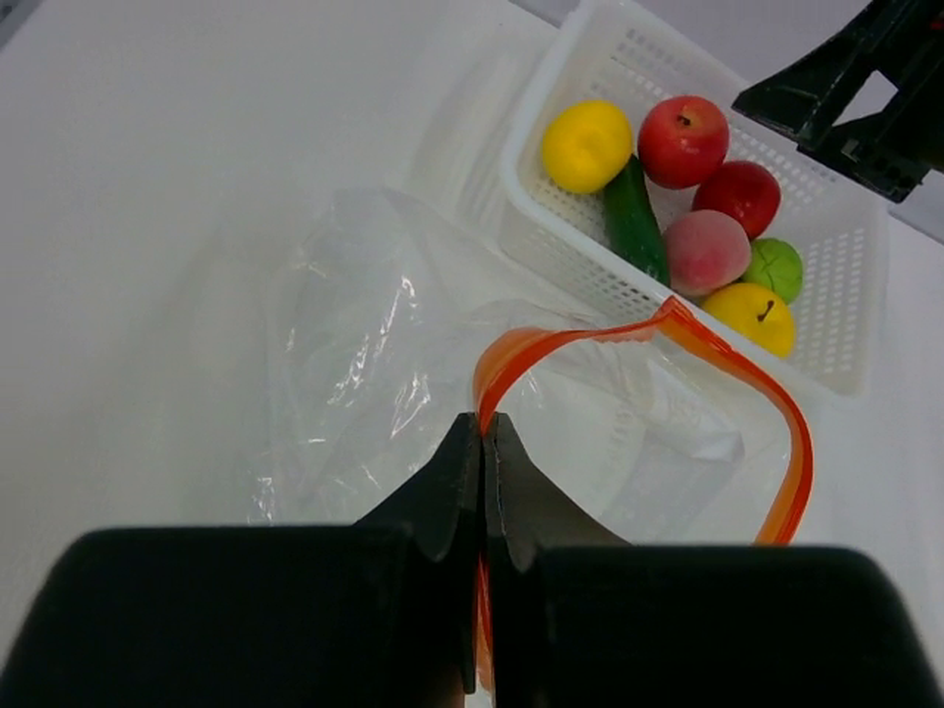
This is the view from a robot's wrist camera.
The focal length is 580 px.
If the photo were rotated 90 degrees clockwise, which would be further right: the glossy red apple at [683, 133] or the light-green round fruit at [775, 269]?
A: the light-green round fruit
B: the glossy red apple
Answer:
B
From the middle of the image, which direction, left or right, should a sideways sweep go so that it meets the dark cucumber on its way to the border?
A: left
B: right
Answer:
B
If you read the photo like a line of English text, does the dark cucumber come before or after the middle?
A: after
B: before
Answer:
A
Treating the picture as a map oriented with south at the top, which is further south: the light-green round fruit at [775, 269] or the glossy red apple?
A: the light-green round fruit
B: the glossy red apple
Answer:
B
